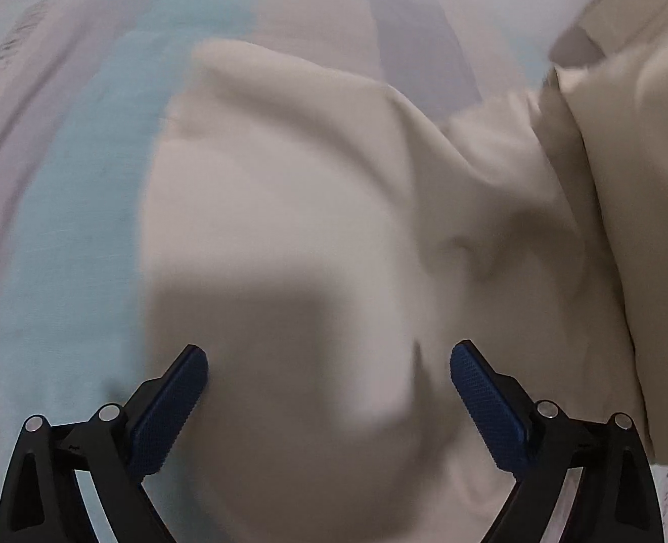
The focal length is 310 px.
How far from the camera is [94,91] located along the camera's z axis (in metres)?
0.191

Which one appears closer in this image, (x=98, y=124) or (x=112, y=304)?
(x=112, y=304)

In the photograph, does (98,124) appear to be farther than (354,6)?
No

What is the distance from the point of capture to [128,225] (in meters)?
0.159

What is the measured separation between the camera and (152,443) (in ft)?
0.226

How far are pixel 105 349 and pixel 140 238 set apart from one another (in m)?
0.066

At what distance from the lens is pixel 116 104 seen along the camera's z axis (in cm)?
19.2

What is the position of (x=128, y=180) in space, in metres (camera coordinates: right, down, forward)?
(-0.137, -0.060, 0.170)

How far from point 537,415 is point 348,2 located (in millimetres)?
444

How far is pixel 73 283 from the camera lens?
0.136 m

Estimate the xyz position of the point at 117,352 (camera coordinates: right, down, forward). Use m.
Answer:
(-0.112, 0.043, 0.132)

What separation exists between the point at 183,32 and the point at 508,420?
42.3 centimetres

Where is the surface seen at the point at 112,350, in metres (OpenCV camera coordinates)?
(-0.116, 0.042, 0.131)

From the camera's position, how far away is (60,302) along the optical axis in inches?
5.06

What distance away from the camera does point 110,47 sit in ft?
0.704

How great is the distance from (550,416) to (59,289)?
23.0cm

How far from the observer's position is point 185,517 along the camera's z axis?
0.352 ft

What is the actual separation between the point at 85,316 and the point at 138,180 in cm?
9.4

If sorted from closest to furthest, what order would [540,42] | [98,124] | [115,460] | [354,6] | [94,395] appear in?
[115,460] → [94,395] → [98,124] → [354,6] → [540,42]

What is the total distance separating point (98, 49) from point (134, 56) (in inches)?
2.50

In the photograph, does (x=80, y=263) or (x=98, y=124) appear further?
(x=98, y=124)

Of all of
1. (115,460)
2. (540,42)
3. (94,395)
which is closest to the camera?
(115,460)

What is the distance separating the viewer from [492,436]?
7.9 centimetres
